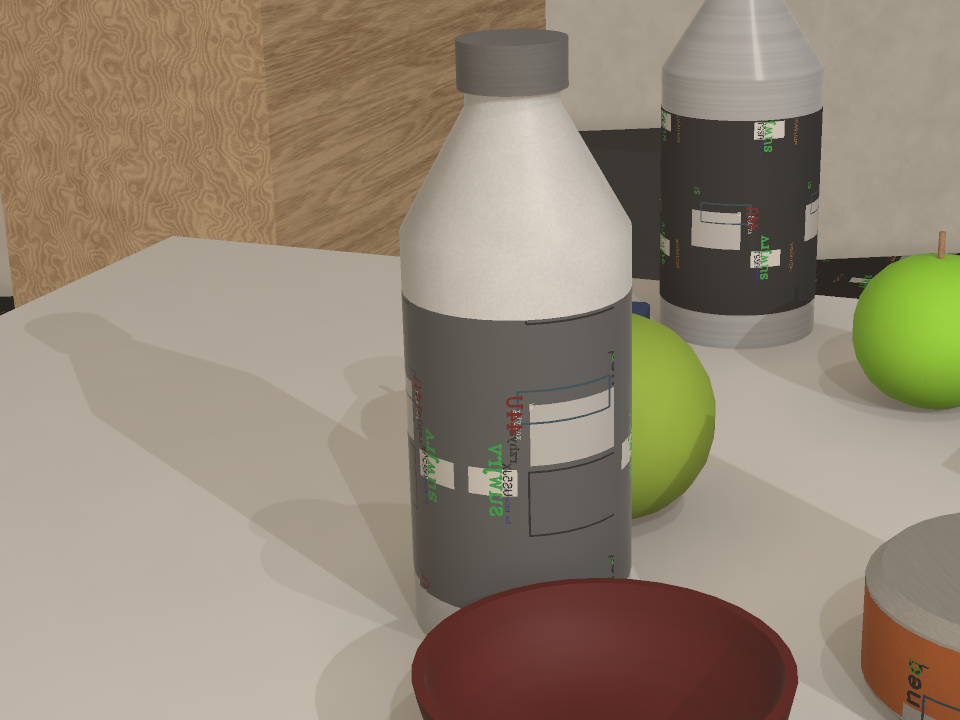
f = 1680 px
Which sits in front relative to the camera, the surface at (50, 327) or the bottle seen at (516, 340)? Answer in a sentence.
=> Of the surface at (50, 327) and the bottle seen at (516, 340), the one in front from the camera's view is the bottle seen at (516, 340).
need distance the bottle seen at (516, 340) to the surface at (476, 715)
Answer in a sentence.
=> In the real scene, the bottle seen at (516, 340) and the surface at (476, 715) are separated by 9.7 cm, point to point.
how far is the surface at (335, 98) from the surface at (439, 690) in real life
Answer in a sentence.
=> Between the surface at (439, 690) and the surface at (335, 98), the distance is 135.0 cm.
